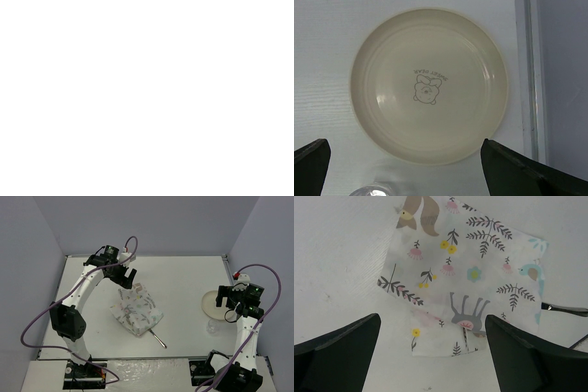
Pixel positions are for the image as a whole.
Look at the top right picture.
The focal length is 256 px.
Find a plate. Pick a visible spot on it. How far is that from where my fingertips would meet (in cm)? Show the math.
Where the fingertips would meet: at (403, 144), depth ≈ 14.9 cm
Plate: at (430, 93), depth ≈ 33.5 cm
Ahead = object depth - fingertip depth = 33.5 - 14.9 = 18.6 cm
Right of the fingertips ≈ 3.5 cm
Down from the fingertips ≈ -4.0 cm
Distance = √(ahead² + right² + down²) = √(18.6² + 3.5² + (-4.0)²) = 19.3 cm
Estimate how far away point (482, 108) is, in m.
0.333
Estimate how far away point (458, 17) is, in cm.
32.3
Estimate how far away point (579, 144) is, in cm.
31.4
